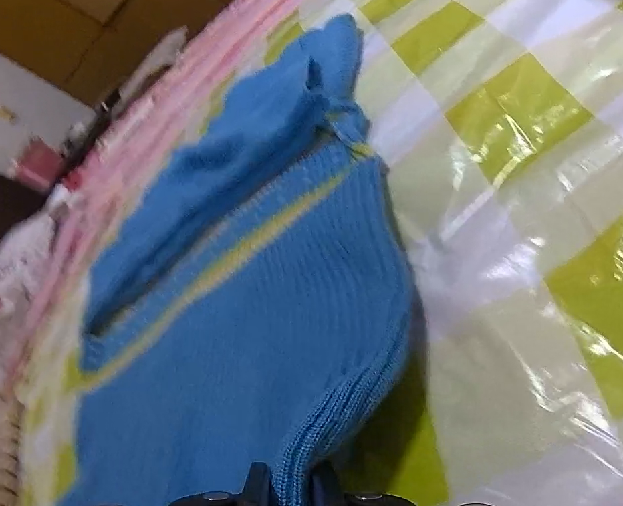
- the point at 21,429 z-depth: 53.7 centimeters.
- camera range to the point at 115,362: 36.5 centimeters.
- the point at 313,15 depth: 48.6 centimeters.
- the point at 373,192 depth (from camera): 22.2 centimeters.
